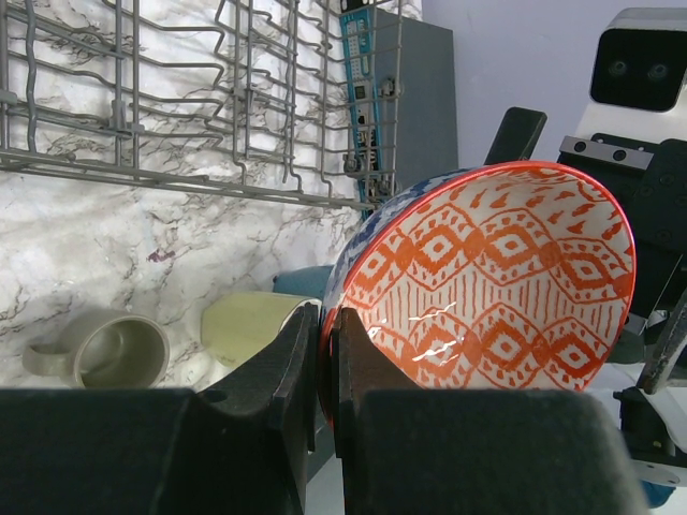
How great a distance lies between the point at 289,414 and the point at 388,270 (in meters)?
0.110

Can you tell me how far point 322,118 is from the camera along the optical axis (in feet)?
1.727

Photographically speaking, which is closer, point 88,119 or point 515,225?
point 515,225

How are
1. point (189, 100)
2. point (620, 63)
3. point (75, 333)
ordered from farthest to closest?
1. point (189, 100)
2. point (75, 333)
3. point (620, 63)

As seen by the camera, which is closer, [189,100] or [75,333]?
[75,333]

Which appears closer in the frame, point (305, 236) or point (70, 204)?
point (70, 204)

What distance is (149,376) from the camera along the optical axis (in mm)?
317

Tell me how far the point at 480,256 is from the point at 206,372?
0.329m

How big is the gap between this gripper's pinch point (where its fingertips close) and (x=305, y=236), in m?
0.383

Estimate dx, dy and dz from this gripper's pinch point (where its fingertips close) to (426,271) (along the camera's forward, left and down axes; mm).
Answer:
(30, -40, -15)

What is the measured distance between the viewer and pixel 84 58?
30.3 centimetres

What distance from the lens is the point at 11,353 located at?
282mm

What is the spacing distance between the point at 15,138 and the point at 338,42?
1.310ft

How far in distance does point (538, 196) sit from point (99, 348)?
1.067 ft

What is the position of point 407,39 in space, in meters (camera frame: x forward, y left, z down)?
(0.615, -0.088, -0.329)

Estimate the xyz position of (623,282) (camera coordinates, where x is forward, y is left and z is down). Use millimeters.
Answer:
(155, -103, 8)

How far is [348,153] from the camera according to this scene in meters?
0.537

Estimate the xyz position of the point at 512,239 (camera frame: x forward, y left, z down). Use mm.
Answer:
(174, -68, -9)

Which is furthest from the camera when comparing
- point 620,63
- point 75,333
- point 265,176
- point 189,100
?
point 265,176

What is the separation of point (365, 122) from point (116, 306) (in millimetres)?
391

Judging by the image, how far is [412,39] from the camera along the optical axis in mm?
628

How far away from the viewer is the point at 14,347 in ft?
0.929

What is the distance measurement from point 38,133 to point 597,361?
355 mm

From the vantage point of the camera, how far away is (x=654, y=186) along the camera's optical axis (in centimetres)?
20.4

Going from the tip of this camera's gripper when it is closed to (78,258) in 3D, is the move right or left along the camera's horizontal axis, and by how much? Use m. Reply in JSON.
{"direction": "left", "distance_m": 0.194}

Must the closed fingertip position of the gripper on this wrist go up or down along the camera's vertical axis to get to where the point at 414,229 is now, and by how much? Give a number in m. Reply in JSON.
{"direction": "up", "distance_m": 0.032}

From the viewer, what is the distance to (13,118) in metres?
0.270
